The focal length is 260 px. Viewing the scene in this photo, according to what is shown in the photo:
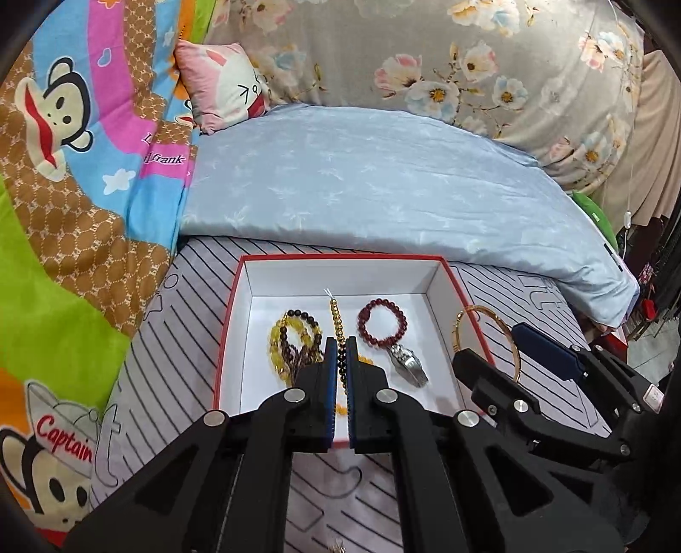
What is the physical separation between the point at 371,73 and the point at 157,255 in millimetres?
948

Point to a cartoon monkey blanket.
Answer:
[64, 192]

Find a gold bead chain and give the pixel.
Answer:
(336, 317)

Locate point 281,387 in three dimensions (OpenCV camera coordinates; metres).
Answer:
(-0.056, 0.105, 0.229)

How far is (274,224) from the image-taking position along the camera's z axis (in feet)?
1.148

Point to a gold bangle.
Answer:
(490, 336)

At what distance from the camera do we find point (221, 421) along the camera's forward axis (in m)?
0.063

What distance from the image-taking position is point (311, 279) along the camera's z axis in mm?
293

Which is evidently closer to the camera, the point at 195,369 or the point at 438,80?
the point at 195,369

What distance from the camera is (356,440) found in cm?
6.5

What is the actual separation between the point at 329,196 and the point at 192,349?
304mm

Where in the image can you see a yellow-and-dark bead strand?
(294, 336)

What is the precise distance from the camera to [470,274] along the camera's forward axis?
36.7cm

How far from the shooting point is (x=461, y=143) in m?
0.801

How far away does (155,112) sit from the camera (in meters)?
0.387

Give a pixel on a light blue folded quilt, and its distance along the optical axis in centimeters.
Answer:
[362, 183], 45.7 centimeters

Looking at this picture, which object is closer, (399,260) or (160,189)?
(399,260)

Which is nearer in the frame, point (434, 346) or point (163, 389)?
point (163, 389)

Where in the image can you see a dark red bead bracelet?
(382,323)

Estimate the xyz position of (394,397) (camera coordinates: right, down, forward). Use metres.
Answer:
(0.017, 0.038, 0.076)

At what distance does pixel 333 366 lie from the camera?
0.322ft

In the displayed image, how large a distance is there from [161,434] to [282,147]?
23.47 inches

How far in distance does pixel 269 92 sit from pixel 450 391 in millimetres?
1116
